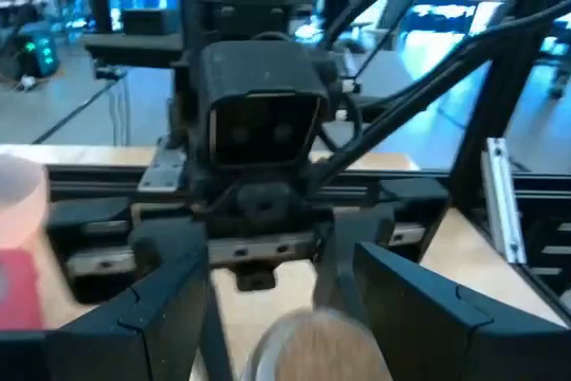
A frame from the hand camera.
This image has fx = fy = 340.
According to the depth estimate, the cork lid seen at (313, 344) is 3 inches from the camera.
